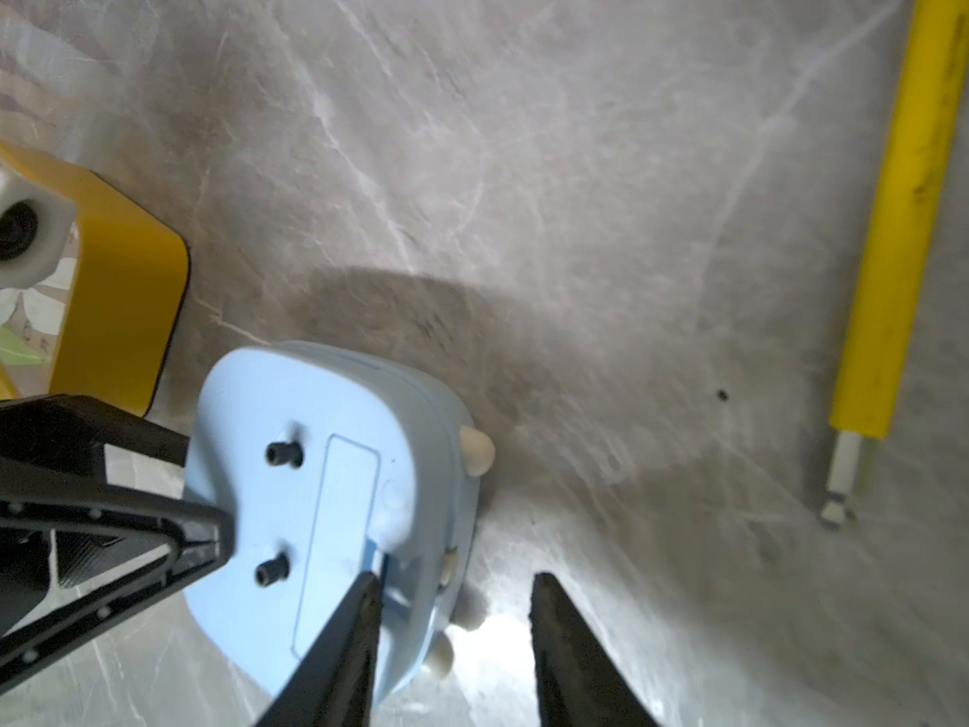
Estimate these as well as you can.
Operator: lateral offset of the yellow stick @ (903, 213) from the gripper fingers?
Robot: 90 mm right.
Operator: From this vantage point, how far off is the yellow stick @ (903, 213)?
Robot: Approximately 82 mm.
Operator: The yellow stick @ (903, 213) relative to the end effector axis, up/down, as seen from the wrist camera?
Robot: 76 mm up.
